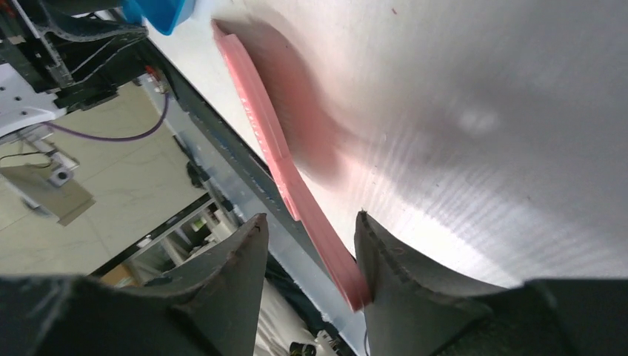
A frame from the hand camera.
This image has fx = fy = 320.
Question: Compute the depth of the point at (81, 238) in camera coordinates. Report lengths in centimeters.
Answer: Approximately 251.3 centimeters.

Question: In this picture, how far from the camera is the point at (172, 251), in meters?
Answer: It's 2.678 meters away.

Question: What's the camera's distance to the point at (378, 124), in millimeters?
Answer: It's roughly 139 millimeters from the lens.

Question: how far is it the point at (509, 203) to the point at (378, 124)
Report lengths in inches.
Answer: My estimate is 2.3 inches.

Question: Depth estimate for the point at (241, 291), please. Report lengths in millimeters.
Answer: 90 millimeters from the camera.

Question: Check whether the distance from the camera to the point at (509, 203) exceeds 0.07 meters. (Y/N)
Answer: Y

